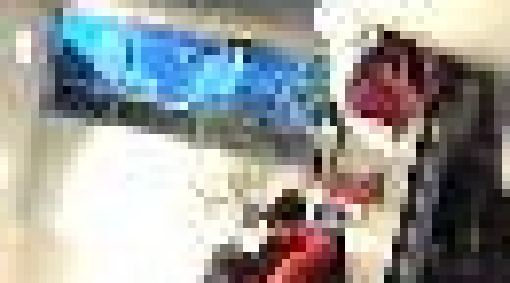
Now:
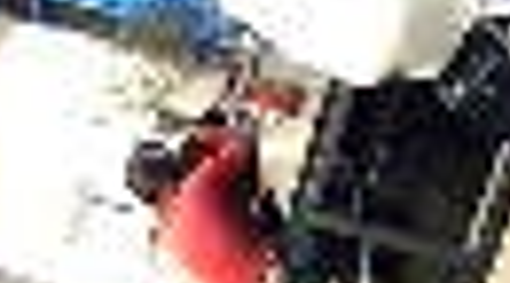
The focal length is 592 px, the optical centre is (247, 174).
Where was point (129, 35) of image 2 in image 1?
[209, 132]
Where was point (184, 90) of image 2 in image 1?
[265, 184]
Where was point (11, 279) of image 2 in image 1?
out of view
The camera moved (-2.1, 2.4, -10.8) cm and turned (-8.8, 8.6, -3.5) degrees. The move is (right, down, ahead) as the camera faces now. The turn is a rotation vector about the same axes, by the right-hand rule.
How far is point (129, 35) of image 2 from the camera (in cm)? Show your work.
Match in image 1: (209, 132)
Lens distortion: small
Without the rotation = (209, 132) rotated by (8.8, -8.6, 3.5) degrees = (122, 32)
Disparity in x = 122 − 129 = -7 px, too small to triangulate
Depth by eye ≈ 676.9 cm
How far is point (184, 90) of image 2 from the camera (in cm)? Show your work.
Match in image 1: (265, 184)
Lens distortion: small
Without the rotation = (265, 184) rotated by (8.8, -8.6, 3.5) degrees = (178, 91)
Disparity in x = 178 − 184 = -6 px, too small to triangulate
Depth by eye ≈ 674.5 cm
